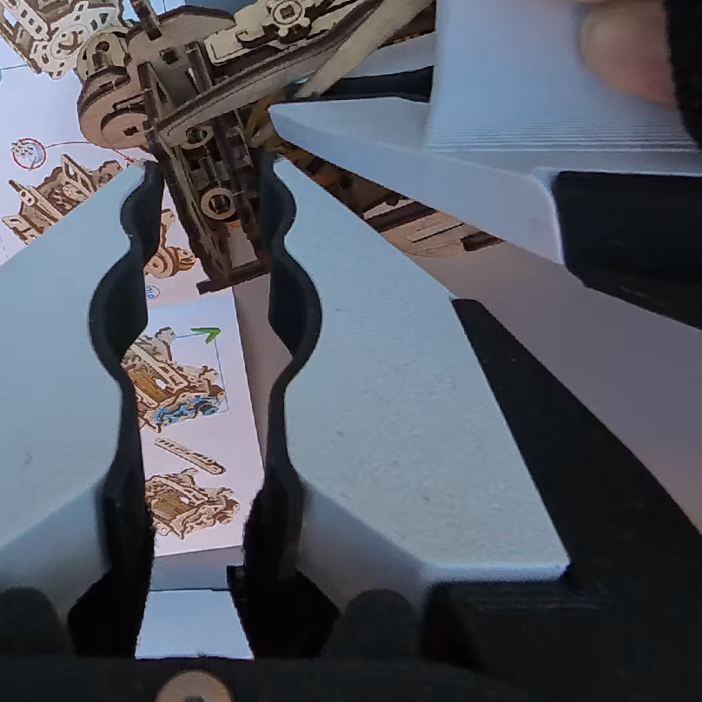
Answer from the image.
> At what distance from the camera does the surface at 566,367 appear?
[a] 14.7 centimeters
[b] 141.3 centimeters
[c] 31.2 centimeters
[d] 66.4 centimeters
[c]
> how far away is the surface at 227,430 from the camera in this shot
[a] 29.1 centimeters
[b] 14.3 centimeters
[a]
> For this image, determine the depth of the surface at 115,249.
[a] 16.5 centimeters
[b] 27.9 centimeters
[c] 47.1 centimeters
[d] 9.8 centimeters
[d]
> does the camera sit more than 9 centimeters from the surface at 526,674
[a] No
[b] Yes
[a]
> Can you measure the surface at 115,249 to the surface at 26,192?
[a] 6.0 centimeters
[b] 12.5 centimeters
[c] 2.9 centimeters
[b]
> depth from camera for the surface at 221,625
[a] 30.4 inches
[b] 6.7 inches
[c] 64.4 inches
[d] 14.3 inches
[d]
